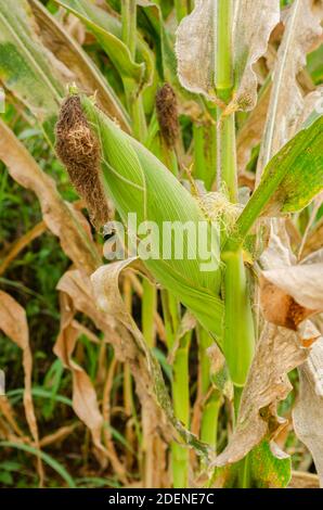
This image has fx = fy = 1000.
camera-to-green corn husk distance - 33.0 inches.
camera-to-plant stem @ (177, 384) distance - 43.5 inches.
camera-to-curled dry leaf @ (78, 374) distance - 45.9 inches.
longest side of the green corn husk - 9.1 inches.
